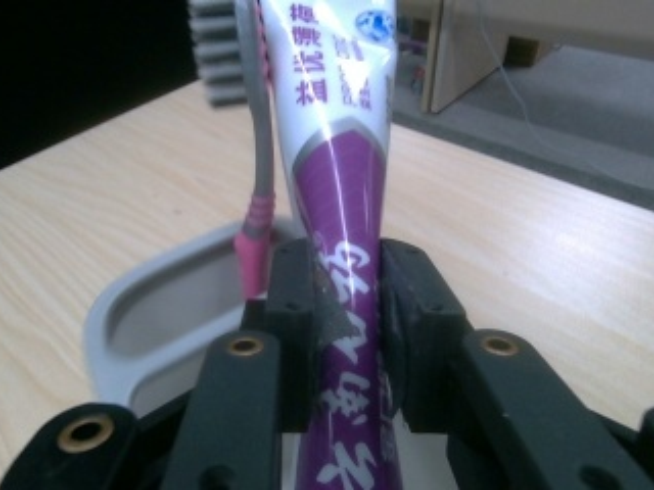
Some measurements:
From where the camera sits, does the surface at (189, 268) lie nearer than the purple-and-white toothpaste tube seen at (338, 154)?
No.

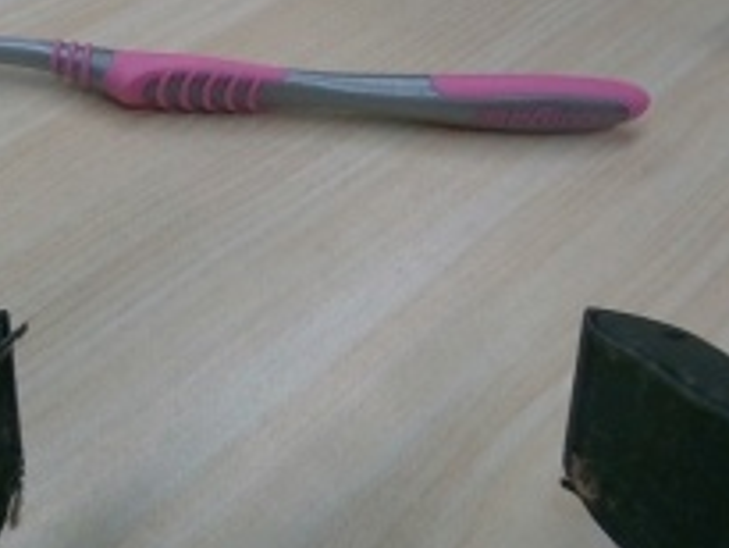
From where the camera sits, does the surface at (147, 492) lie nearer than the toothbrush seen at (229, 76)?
Yes.

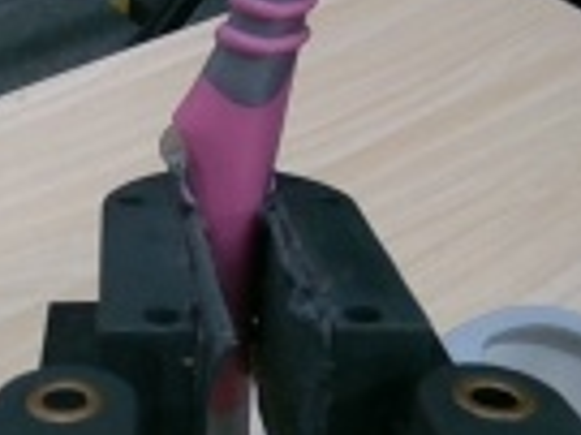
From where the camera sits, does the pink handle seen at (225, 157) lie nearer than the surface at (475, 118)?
Yes.

